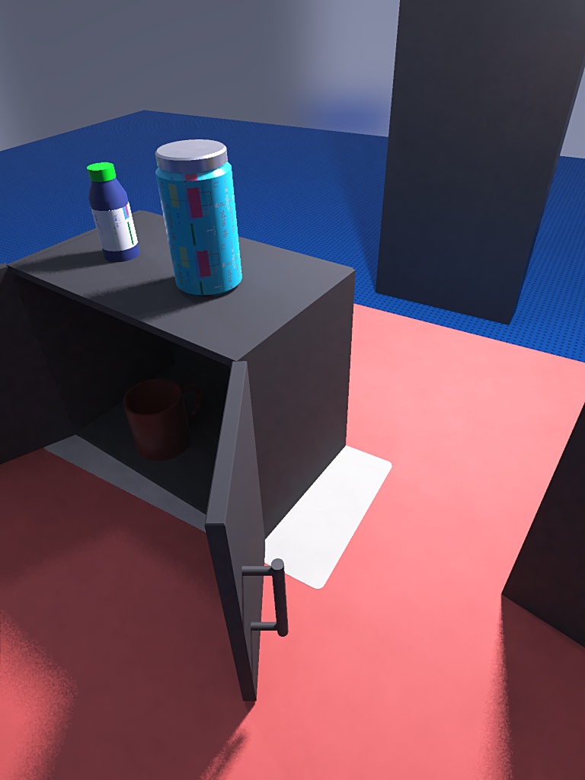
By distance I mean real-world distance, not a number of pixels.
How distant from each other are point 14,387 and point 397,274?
6.424 ft

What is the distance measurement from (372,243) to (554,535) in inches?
104.76

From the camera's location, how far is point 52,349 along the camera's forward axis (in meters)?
0.753

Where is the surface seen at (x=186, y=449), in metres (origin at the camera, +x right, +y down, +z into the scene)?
(-0.166, 0.093, 0.808)

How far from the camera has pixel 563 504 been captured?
49.5 cm

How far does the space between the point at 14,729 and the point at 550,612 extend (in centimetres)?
58.1

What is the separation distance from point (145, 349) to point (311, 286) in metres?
0.419

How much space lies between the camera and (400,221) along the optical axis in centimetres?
225.6

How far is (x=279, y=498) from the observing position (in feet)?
2.232

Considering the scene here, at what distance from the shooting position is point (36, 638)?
0.594 metres

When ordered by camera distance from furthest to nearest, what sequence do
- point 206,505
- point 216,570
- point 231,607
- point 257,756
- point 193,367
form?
point 193,367 → point 206,505 → point 257,756 → point 231,607 → point 216,570

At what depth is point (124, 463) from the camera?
0.798m

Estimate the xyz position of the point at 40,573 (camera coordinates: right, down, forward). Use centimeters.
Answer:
(-32.1, 23.4, 65.9)

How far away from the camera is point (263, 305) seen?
0.568 m

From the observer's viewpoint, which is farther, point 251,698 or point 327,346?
point 327,346

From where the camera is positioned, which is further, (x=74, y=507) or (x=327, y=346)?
(x=74, y=507)

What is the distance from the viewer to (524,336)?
2.204m
